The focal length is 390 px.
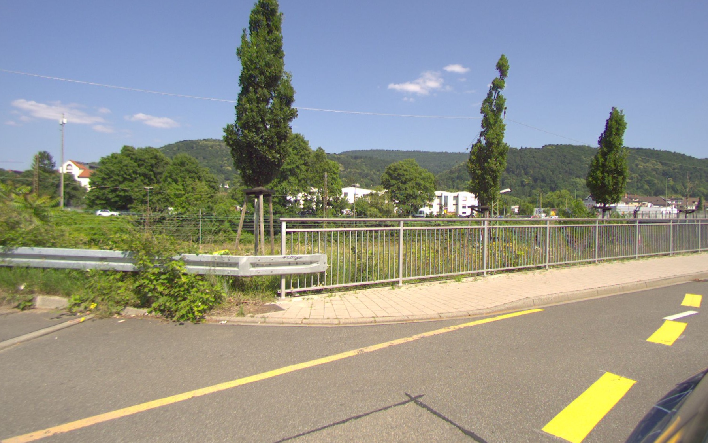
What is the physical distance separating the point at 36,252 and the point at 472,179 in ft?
35.2

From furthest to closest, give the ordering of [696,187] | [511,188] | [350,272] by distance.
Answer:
[511,188], [696,187], [350,272]

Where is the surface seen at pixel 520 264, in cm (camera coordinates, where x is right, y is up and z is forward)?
(444, -110, 1052)

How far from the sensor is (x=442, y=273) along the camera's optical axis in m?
8.88

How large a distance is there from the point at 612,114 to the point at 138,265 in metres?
17.1

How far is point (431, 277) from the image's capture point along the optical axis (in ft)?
28.4

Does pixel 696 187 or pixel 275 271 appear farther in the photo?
pixel 696 187

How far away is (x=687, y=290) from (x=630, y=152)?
28.8ft

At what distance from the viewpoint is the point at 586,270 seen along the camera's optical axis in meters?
9.99

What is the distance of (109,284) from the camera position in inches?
236

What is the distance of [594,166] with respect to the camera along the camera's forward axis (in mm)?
15704

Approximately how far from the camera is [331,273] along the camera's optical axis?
7486 mm

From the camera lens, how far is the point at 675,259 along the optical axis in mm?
12491

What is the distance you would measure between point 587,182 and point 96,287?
55.0ft

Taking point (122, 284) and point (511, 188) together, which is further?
point (511, 188)

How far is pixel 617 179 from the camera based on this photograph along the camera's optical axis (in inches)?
603

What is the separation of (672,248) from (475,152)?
28.0 ft

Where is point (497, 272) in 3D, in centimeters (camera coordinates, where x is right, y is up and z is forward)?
(347, -119, 953)

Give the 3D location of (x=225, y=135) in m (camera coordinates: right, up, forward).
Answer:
(-2.76, 1.78, 8.35)

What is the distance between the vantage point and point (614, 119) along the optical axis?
50.5ft

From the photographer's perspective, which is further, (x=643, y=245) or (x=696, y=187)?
(x=696, y=187)

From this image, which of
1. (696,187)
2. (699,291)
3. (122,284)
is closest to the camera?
(122,284)

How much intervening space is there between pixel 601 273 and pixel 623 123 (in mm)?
8806
